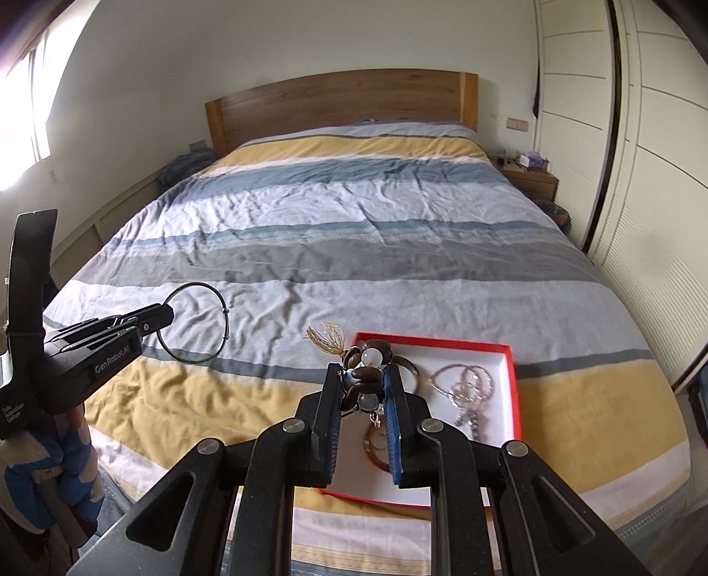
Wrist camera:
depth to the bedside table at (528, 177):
136.1cm
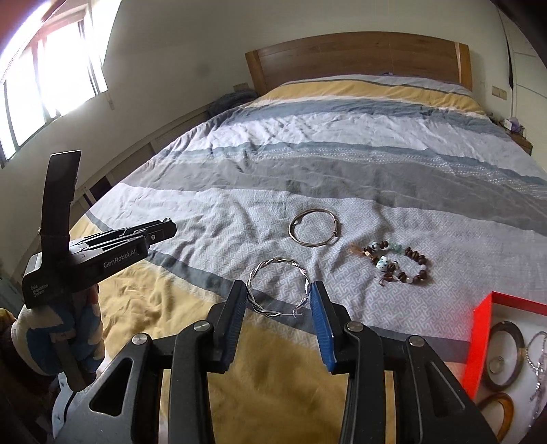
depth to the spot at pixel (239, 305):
9.8cm
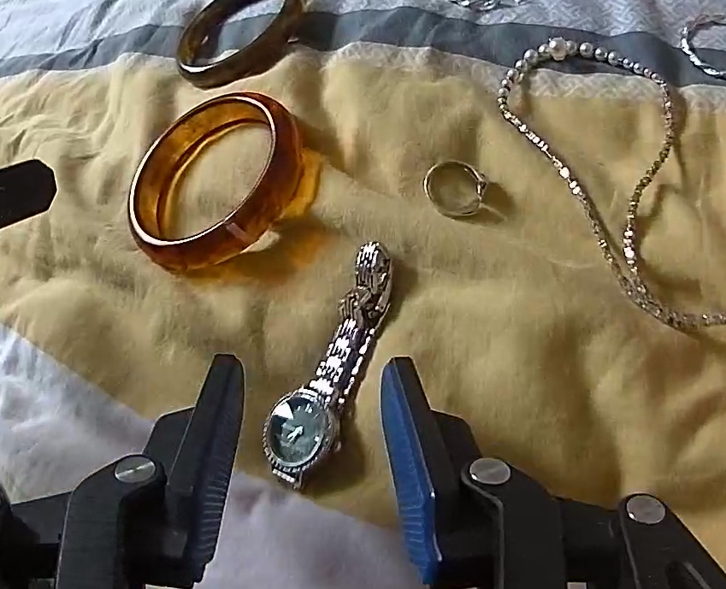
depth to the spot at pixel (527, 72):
17.8cm
